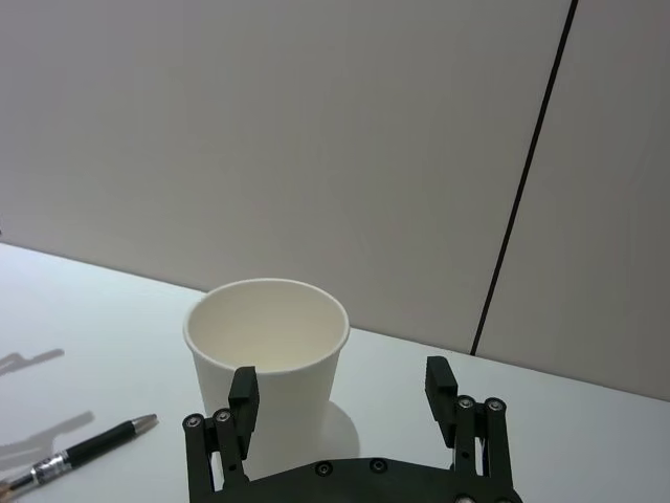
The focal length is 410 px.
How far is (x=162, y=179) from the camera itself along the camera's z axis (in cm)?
42.0

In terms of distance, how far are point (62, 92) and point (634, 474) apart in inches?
23.22

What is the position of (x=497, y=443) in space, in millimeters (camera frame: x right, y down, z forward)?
(53, 62, 131)

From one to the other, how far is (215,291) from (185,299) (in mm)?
191

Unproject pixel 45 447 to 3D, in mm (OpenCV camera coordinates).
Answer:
(-197, 135, 281)

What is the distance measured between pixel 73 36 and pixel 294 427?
0.387 m

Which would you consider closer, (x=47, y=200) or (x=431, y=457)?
(x=431, y=457)

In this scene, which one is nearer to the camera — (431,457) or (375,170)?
(431,457)

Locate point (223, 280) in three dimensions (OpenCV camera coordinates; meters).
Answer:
(-0.122, 0.032, 0.465)

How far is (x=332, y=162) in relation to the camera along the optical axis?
0.360 meters

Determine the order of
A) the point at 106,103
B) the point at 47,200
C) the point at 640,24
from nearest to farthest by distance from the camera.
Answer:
1. the point at 640,24
2. the point at 106,103
3. the point at 47,200

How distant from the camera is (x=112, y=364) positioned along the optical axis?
0.349 metres

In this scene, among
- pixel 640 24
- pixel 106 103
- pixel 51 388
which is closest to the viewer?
pixel 640 24

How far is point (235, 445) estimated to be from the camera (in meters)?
0.135

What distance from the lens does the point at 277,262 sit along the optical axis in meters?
0.431

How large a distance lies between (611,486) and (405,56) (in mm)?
340

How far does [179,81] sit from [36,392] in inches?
11.09

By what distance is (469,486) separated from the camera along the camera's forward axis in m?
0.099

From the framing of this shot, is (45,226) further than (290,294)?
Yes

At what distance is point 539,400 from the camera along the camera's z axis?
353 mm

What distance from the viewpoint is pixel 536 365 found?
0.403 metres

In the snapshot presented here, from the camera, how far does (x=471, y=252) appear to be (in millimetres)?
365

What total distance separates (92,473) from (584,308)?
0.401 meters
